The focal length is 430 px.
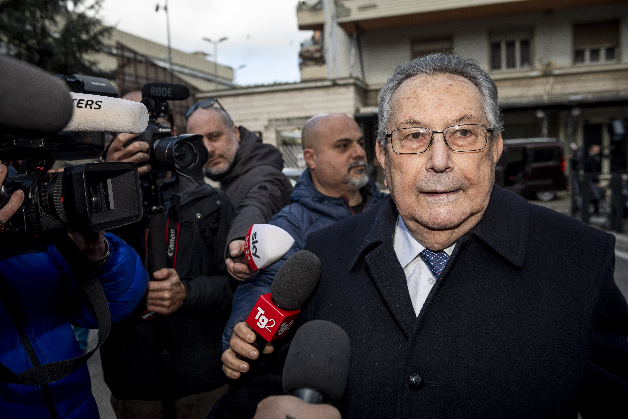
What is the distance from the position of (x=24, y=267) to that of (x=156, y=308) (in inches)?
22.8

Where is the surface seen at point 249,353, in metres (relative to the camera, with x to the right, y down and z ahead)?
(-0.22, 0.48, 1.42)

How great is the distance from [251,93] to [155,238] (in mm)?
14113

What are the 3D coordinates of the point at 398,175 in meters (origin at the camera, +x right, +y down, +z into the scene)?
(0.31, -0.13, 1.59)

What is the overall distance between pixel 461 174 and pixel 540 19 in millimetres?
17907

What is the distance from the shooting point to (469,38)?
16.4 meters

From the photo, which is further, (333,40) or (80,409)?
(333,40)

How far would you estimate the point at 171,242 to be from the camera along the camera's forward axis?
7.18ft

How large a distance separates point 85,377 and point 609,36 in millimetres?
19696

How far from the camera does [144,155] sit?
199 centimetres

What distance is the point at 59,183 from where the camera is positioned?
129cm

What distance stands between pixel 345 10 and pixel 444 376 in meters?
16.4

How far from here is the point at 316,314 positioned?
5.41ft

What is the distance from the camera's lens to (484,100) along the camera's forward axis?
5.13 feet

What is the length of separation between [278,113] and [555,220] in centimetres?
1437

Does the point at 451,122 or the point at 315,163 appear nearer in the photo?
the point at 451,122

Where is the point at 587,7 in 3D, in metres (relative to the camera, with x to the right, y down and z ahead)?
(10.05, -7.40, 15.65)

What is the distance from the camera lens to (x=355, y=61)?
1686 centimetres

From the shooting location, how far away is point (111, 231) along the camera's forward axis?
87.0 inches

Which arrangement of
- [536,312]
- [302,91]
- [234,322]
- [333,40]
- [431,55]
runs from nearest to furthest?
[536,312] → [431,55] → [234,322] → [302,91] → [333,40]

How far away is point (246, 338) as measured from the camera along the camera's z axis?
1.41 metres

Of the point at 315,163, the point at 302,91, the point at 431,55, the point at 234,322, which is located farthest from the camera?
the point at 302,91

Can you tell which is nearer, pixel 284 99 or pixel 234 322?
pixel 234 322
